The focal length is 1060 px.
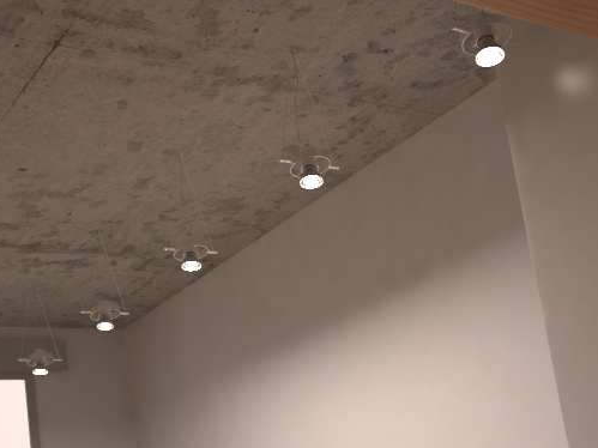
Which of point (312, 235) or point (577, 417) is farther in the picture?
point (312, 235)

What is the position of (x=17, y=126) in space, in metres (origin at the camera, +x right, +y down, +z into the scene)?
(-0.99, -0.34, 3.80)

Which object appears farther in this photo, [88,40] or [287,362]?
[287,362]

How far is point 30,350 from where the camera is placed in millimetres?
6076

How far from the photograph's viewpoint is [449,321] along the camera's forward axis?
4.06m

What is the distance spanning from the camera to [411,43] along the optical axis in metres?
3.64

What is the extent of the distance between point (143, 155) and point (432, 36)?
1.23 m

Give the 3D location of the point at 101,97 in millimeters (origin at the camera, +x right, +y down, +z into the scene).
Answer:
(-669, -421, 3687)

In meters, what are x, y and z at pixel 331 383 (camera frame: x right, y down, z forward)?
(0.14, 0.71, 4.67)

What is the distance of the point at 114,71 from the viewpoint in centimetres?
353

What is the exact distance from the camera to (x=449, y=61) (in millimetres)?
3798

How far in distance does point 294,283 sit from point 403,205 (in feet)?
2.76

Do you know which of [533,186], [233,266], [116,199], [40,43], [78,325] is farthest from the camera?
[78,325]

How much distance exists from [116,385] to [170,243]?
155 cm

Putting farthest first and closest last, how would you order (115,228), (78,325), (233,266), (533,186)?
(78,325)
(233,266)
(115,228)
(533,186)

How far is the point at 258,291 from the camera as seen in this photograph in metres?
5.24

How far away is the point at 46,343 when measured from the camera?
6147 millimetres

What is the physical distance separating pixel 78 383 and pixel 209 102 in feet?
9.58

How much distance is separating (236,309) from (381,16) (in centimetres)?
231

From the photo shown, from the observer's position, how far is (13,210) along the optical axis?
450cm

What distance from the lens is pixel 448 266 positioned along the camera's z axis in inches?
161

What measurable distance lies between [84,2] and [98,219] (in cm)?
172

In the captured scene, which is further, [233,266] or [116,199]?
[233,266]
